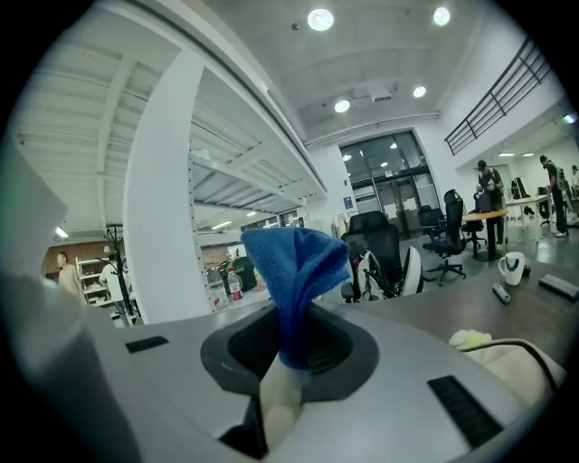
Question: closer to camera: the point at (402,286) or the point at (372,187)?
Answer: The point at (402,286).

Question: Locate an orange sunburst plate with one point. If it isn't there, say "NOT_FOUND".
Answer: NOT_FOUND

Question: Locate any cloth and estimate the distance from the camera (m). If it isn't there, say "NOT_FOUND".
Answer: (295,271), 0.09m

